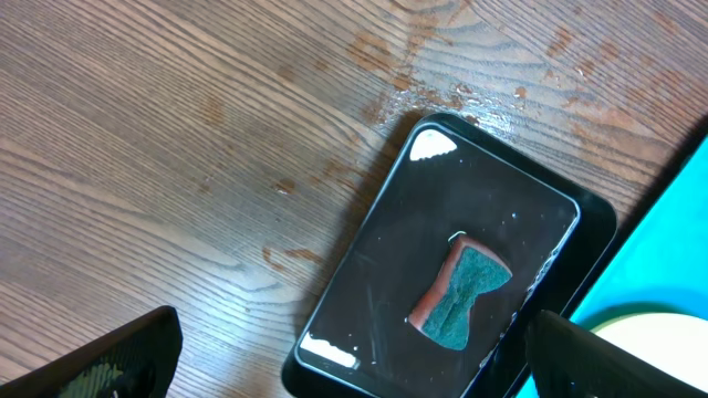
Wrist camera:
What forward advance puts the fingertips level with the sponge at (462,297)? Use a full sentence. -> Depth-wise, along the approach, the sponge at (462,297) lies in front of the fingers by 18.8 centimetres.
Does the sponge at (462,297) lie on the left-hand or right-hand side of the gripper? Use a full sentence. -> Aligning the TCP with the sponge at (462,297) requires a shift to the right.
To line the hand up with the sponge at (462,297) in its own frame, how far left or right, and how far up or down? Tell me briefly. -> Go 10.0 centimetres to the right and 15.5 centimetres down.
